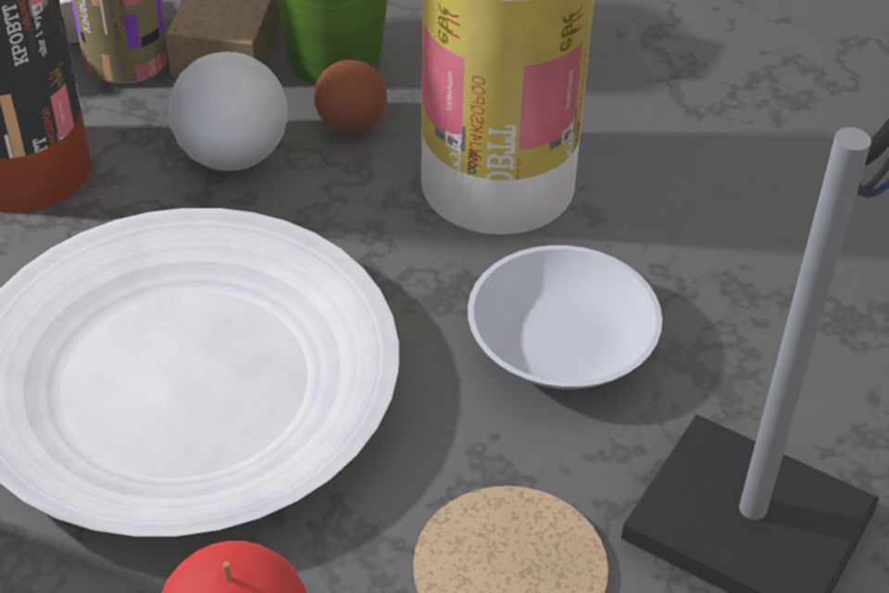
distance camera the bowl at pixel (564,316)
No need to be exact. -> The bowl at pixel (564,316) sits about 0.80m away.
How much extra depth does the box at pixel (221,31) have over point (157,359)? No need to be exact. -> Approximately 0.14m.
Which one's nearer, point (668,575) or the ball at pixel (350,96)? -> Pretty sure it's point (668,575).
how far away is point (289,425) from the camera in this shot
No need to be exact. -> 0.75m.
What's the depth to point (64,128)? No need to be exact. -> 0.84m from the camera.
